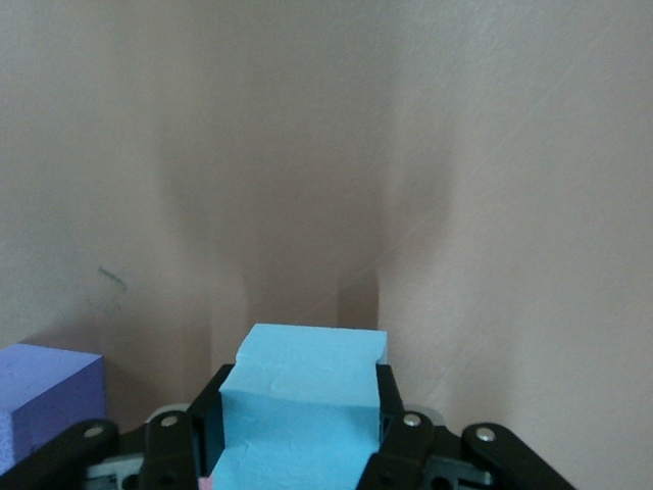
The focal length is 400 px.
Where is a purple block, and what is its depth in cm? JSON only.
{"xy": [51, 387], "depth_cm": 20.1}
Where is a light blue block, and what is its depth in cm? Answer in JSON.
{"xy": [300, 390], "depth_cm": 13.1}
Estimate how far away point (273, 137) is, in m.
0.20
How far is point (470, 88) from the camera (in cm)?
17.9
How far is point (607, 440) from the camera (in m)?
0.20
